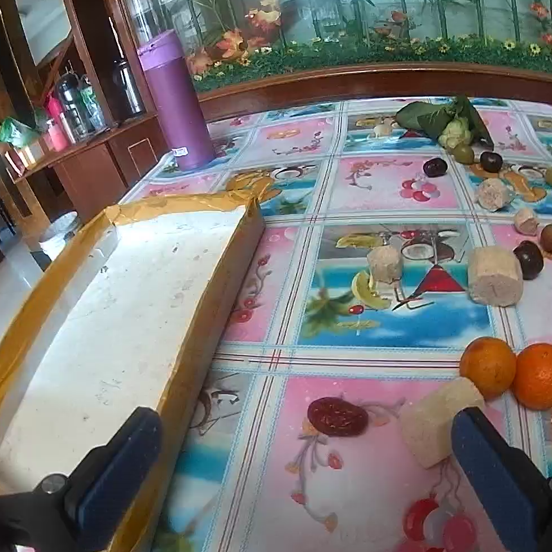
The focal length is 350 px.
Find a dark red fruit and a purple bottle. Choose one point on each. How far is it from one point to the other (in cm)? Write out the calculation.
Dark red fruit: at (332, 415), depth: about 16.5 cm
Purple bottle: at (181, 120), depth: about 42.6 cm
Difference in the image plane: about 37.9 cm
Depth difference = 42.6 - 16.5 = 26.1 cm
Total distance = sqrt(difference in the image plane^2 + depth difference^2) = sqrt(37.9^2 + 26.1^2) = 46.0 cm
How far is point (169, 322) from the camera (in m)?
0.249
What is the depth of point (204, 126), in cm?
45.2
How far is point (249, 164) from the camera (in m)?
0.435
